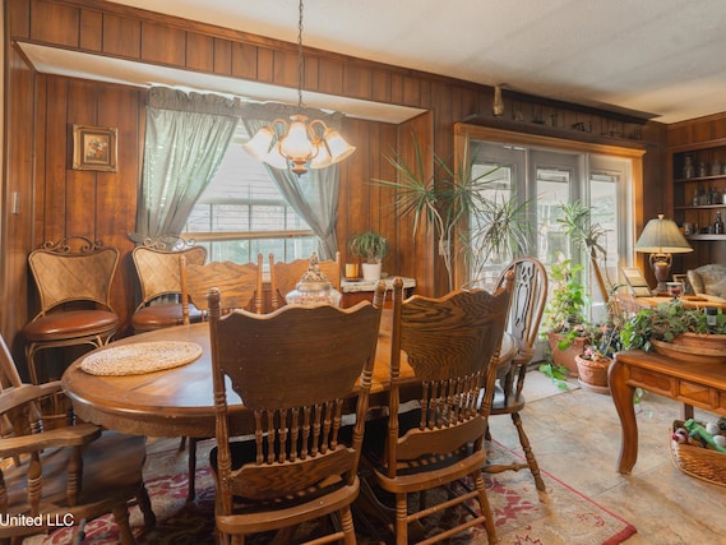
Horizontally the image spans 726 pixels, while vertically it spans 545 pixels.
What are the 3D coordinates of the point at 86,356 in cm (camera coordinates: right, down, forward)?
(-106, 32, 160)

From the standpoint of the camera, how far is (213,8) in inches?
98.8

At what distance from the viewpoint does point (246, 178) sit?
353 cm

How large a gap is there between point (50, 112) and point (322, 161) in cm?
212

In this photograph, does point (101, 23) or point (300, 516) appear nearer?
point (300, 516)

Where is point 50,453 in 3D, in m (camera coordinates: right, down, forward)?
(-1.13, 0.65, 1.51)

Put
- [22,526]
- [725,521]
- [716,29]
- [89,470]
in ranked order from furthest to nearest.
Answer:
[716,29] > [725,521] > [89,470] > [22,526]

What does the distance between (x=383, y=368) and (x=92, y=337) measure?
2068 mm

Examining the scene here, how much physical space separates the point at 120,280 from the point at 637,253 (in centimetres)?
525

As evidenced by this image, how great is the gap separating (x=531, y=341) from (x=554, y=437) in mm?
854

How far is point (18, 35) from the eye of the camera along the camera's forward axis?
2355mm

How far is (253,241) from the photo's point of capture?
11.8ft

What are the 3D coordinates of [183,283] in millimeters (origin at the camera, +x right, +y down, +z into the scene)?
(-956, 61, 2213)

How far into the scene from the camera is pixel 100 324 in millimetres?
2606

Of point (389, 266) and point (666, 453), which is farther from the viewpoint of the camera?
point (389, 266)

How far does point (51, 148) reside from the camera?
114 inches

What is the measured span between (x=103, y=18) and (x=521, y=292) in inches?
116

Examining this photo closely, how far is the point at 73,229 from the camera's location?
9.75 ft

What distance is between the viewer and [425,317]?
3.99 feet

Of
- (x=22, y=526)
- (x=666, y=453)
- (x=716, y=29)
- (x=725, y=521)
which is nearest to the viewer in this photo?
(x=22, y=526)

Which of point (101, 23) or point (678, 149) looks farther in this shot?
point (678, 149)

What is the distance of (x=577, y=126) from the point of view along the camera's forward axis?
4300 mm

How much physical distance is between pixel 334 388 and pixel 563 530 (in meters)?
1.27
